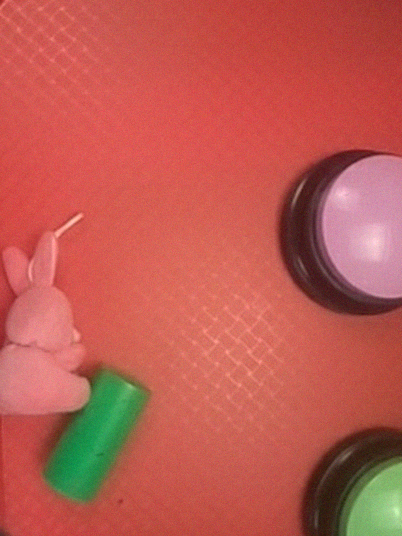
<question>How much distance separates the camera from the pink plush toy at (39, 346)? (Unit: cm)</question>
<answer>25.6 centimetres</answer>
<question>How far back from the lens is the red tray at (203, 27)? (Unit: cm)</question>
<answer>30.9 centimetres</answer>
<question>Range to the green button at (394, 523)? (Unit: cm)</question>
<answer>27.0 centimetres</answer>
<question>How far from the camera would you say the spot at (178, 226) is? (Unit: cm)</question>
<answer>29.7 centimetres</answer>
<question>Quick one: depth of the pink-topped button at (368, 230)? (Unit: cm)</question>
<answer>28.3 centimetres</answer>
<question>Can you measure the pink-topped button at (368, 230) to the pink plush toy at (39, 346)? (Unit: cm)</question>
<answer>16.7 centimetres</answer>
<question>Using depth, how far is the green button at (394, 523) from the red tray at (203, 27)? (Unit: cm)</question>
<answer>27.0 centimetres</answer>
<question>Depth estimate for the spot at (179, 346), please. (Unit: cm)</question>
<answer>29.2 centimetres</answer>
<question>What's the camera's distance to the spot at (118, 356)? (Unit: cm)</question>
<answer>28.6 centimetres</answer>
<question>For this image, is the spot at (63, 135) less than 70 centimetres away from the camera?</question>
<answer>Yes</answer>
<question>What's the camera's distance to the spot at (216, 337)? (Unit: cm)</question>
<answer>29.6 centimetres</answer>
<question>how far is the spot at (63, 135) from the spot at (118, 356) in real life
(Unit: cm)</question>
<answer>11.9 centimetres</answer>
